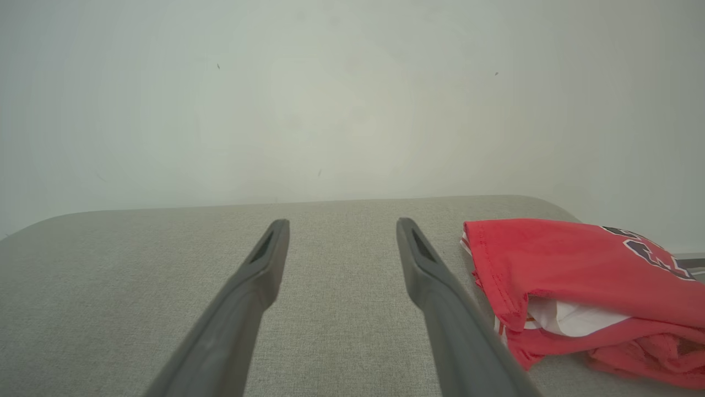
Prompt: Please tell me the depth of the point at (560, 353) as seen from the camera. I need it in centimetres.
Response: 20.2 cm

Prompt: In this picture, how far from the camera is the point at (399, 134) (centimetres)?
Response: 58.9 cm

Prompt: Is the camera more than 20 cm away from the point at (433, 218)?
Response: Yes

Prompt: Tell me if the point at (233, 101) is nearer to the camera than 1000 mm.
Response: Yes

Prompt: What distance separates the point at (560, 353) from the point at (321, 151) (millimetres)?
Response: 520 mm

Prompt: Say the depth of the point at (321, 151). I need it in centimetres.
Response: 61.2 cm

